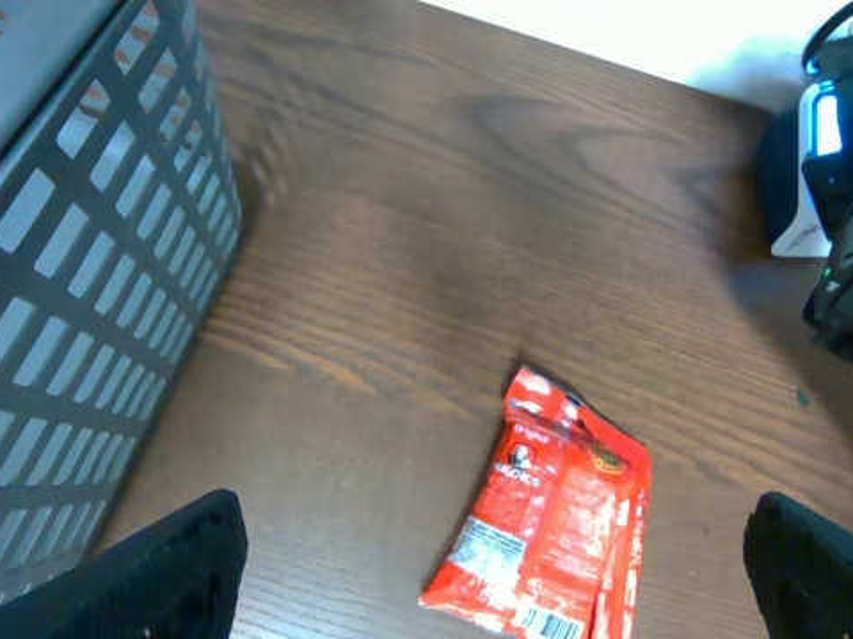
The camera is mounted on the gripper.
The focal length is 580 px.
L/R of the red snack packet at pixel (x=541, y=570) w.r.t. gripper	right
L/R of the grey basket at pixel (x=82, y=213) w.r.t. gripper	left
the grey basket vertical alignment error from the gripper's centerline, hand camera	up 1.7 centimeters
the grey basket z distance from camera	20.1 centimeters
